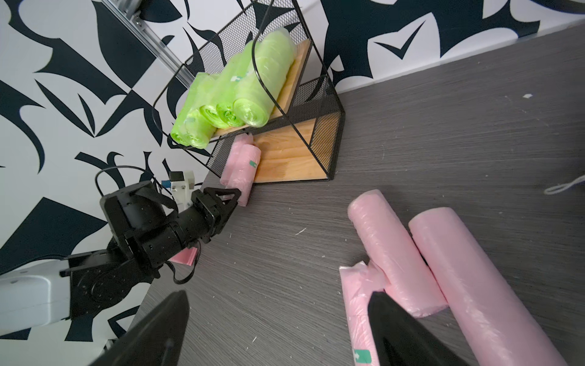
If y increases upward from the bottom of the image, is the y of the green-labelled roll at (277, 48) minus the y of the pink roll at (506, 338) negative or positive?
positive
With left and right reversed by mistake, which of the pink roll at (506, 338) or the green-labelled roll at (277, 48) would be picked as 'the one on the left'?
the pink roll
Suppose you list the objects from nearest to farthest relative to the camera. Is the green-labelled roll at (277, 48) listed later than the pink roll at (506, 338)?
yes
